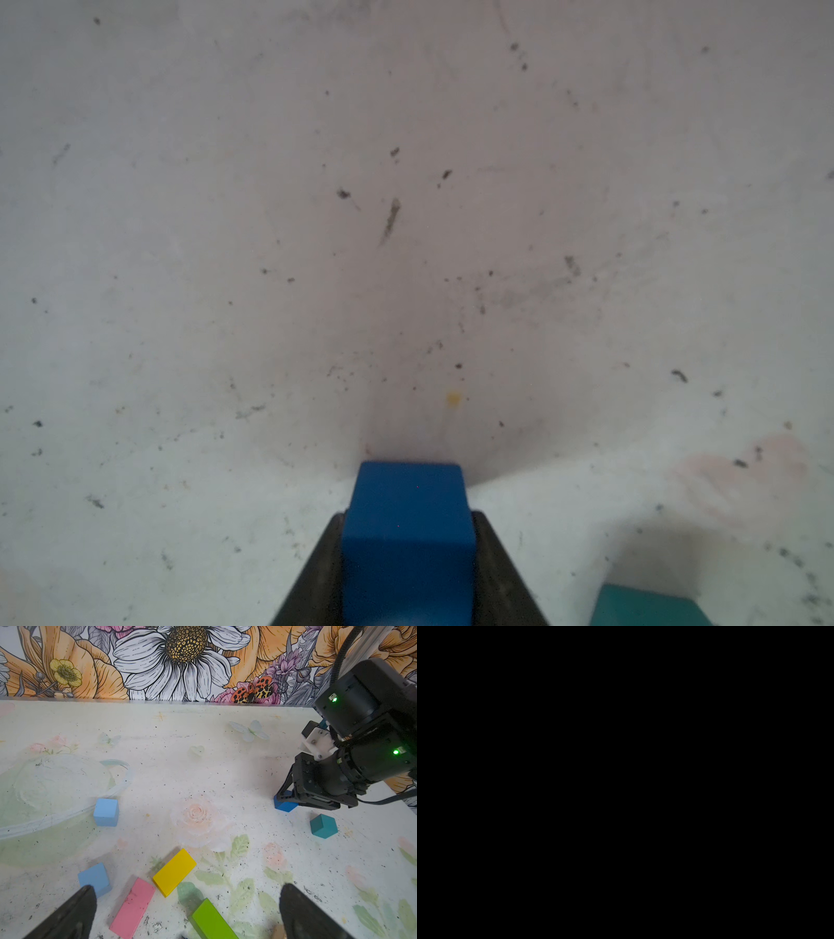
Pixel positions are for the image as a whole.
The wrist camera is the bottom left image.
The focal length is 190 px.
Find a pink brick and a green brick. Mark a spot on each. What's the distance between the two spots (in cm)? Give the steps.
Pink brick: at (133, 909), depth ≈ 23.6 cm
Green brick: at (214, 928), depth ≈ 23.1 cm
Offset across the image ≈ 10.3 cm
Depth offset = 23.6 − 23.1 = 0.5 cm
Total distance = √(offset across the image² + depth offset²) = √(10.3² + 0.5²) = 10.3 cm
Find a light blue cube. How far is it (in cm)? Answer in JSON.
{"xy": [95, 878], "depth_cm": 23.3}
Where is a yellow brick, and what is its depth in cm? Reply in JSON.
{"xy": [174, 872], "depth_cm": 27.0}
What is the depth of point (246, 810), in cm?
37.4
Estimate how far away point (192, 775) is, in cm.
39.7
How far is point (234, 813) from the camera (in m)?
0.364
